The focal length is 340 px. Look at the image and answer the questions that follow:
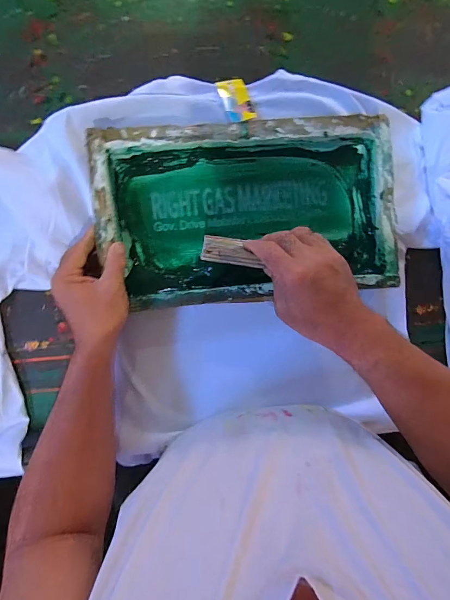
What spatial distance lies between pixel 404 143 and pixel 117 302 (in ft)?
1.604

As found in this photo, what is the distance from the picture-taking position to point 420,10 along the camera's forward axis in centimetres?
51.7

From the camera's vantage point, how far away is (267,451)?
13.67 inches

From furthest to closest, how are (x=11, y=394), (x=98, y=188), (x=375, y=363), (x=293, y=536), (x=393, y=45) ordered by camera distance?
(x=393, y=45)
(x=11, y=394)
(x=98, y=188)
(x=375, y=363)
(x=293, y=536)

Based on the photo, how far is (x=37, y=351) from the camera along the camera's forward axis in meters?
0.483

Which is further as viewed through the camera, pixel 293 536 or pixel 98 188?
pixel 98 188

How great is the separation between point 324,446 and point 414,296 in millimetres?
344

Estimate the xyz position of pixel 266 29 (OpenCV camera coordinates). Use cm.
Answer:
(6.1, -39.9, 49.5)

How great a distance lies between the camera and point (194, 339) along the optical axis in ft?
1.580

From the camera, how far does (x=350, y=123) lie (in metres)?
0.458

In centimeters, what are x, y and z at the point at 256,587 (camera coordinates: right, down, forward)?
(2.0, 18.5, 21.6)

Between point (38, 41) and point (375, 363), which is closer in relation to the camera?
point (375, 363)

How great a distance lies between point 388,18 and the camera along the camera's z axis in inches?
20.18

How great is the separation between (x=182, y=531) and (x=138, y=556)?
0.036 metres

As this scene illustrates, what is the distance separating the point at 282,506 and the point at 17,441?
382 mm

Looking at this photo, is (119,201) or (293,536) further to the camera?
(119,201)

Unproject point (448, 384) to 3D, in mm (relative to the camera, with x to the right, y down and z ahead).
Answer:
(232, 88, 349)

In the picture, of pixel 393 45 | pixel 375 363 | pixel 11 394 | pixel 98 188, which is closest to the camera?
pixel 375 363

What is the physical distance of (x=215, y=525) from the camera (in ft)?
0.889

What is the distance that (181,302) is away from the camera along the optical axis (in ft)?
1.478

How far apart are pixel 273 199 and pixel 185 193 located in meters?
0.127

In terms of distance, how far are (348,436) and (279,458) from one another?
87mm

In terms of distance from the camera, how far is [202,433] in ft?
1.289
